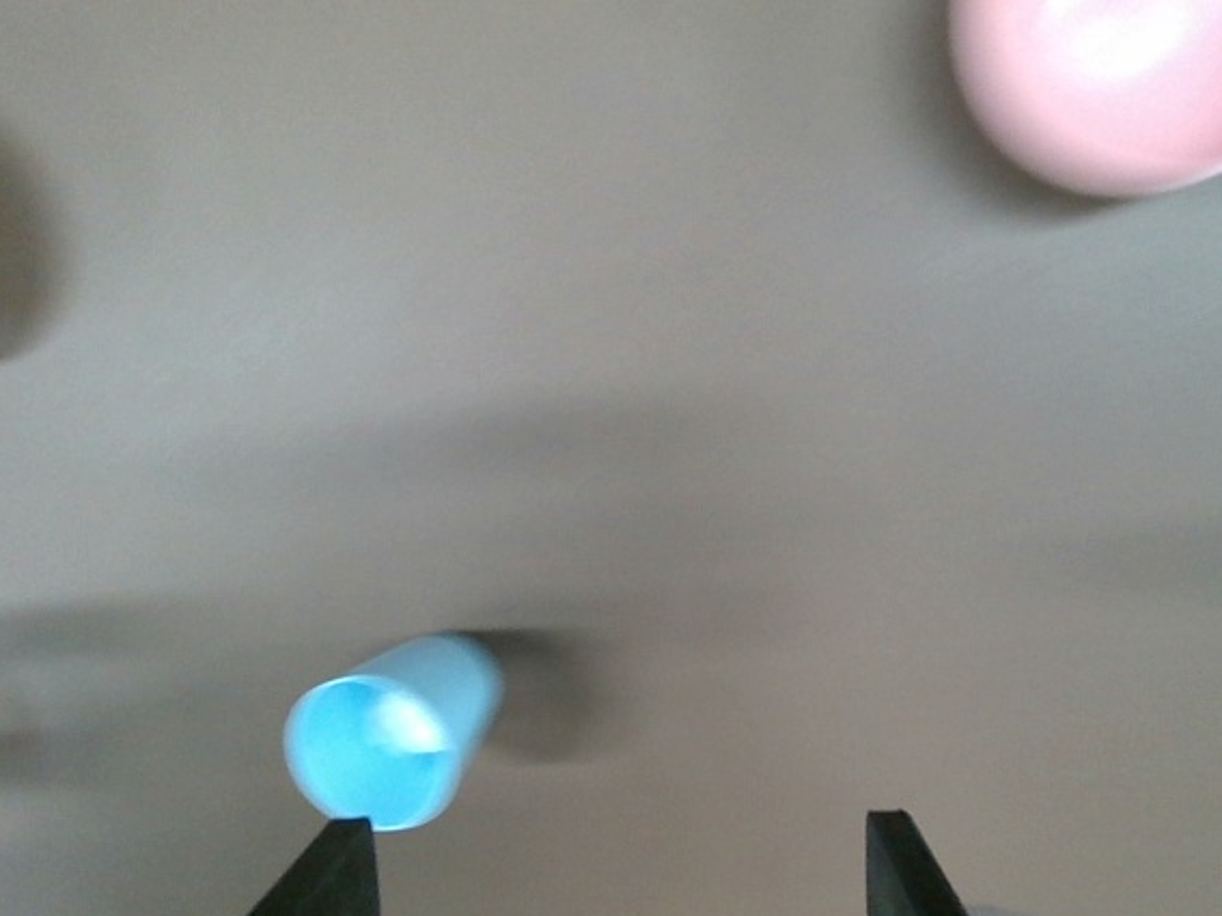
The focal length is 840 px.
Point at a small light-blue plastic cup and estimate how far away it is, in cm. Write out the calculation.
Position in the image: (384, 738)
Edge pixels: (303, 788), (500, 690)
Span in the image = √((500 − 303)² + (788 − 690)²) = 220 px
True span ≈ 10.8 cm
Distance = focal length × true span / span in the image = 840 × 10.8 / 220 = 41.2 cm
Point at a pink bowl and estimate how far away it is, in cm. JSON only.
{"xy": [1117, 98], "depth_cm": 32.9}
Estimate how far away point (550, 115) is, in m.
0.378
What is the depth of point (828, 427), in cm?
39.0
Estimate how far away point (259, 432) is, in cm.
44.0
